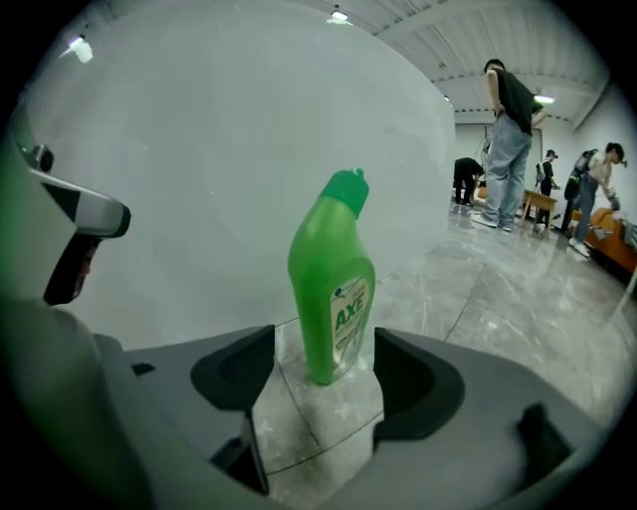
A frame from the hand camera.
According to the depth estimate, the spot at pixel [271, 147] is 15.9 cm from the camera.
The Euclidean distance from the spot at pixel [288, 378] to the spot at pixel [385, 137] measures 43.0 cm.
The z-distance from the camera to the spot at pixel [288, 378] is 17.2 cm.
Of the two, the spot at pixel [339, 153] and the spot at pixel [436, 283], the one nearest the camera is the spot at pixel [339, 153].
